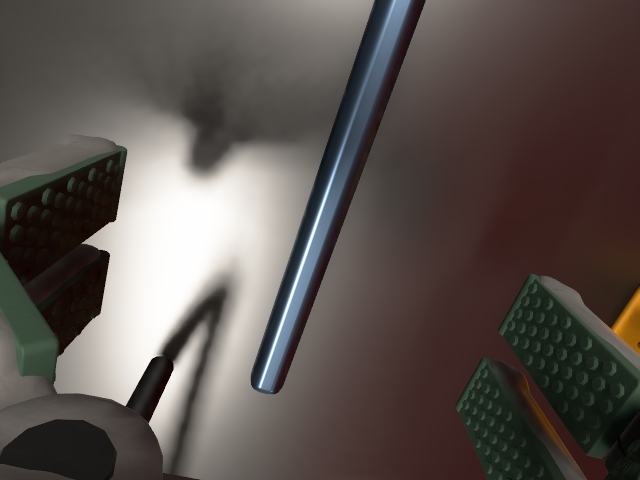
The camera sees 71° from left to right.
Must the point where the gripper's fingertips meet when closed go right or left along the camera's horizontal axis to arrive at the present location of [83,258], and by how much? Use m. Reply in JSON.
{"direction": "left", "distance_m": 0.058}

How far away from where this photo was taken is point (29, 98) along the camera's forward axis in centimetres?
17.0

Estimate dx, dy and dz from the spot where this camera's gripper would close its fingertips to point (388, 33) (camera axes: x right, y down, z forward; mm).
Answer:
(25, -83, 19)

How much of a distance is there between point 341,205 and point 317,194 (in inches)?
0.40

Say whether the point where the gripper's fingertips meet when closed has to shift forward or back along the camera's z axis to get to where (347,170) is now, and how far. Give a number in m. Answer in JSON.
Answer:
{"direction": "forward", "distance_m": 0.037}

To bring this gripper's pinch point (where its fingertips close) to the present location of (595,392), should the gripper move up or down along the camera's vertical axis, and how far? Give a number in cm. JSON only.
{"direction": "down", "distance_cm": 1.7}

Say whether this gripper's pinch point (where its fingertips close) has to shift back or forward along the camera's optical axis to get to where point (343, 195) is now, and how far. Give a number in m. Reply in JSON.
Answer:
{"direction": "forward", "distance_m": 0.041}

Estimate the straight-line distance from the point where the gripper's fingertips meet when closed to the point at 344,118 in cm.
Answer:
6.7

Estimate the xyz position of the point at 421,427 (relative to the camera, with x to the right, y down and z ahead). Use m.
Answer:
(0.053, 0.098, 0.233)

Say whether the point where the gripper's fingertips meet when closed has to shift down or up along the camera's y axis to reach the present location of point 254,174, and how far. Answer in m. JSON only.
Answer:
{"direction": "up", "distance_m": 0.042}

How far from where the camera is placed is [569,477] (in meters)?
0.102

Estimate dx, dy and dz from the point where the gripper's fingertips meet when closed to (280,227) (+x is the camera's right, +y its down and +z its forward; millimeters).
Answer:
(-14, -20, 62)

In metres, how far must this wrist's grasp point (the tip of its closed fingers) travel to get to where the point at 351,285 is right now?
0.075

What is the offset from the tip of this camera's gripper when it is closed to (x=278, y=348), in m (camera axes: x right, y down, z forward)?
(-0.016, 0.032, 0.067)

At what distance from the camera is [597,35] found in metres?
0.163

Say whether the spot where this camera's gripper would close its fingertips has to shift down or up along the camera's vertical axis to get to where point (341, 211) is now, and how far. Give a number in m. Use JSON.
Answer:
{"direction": "up", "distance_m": 0.026}

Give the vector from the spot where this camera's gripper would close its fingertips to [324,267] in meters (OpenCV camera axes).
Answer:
(0.004, -0.004, 0.054)

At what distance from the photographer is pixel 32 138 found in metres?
0.176

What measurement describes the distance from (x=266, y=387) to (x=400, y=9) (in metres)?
0.161
